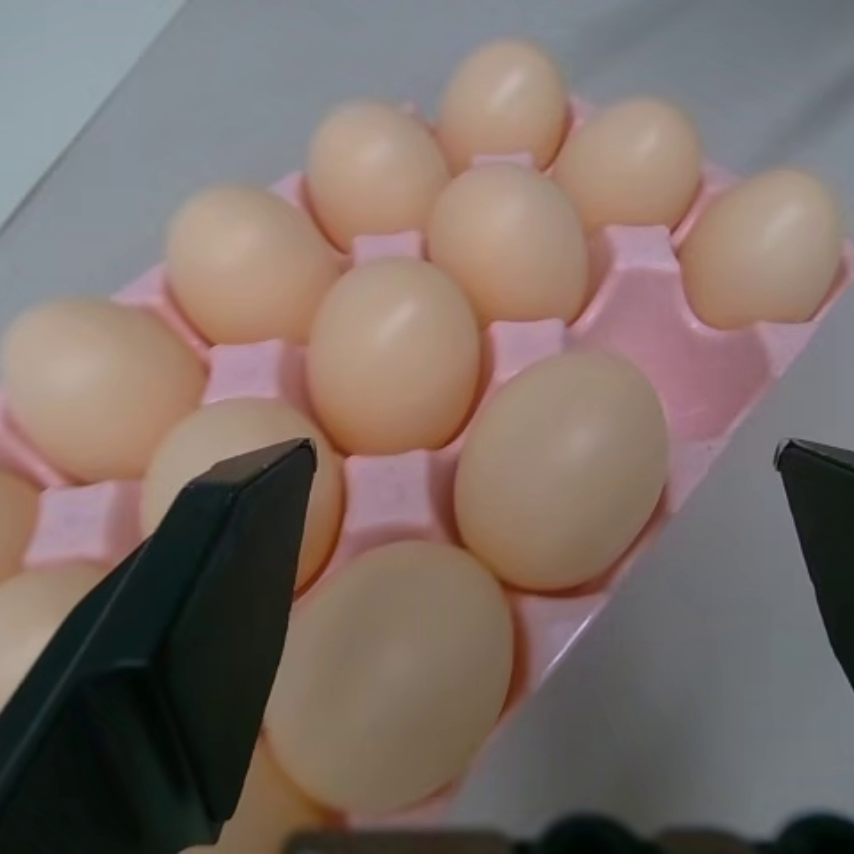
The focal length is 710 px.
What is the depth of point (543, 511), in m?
0.125
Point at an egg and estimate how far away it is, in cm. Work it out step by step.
Position in the image: (395, 671)
Edge pixels: (355, 811), (431, 544)
Apparent span = √((431 − 355)² + (811 − 544)²) = 278 px
Physical span ≈ 4.5 cm
Depth = focal length × physical span ÷ apparent span = 710 × 4.5 ÷ 278 = 11.5 cm
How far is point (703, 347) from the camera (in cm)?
17.6
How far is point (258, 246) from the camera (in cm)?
16.2
